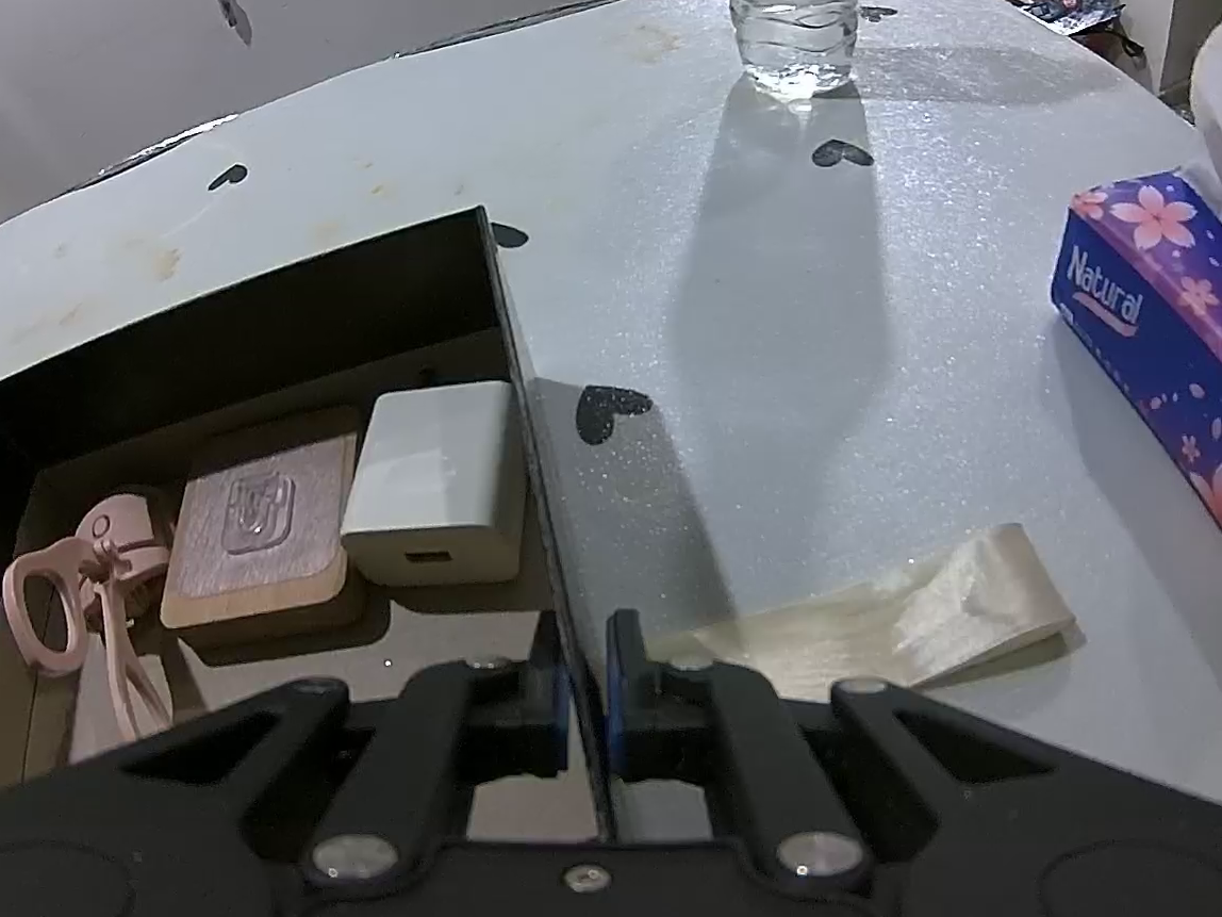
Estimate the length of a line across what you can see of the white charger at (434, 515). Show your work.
Actual size ≈ 5.6 cm
Edges: (427, 388), (438, 586)
Size in pixels = √((438 − 427)² + (586 − 388)²) = 198 px
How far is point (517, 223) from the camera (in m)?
0.326
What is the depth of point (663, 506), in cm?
21.8
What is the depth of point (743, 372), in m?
0.247
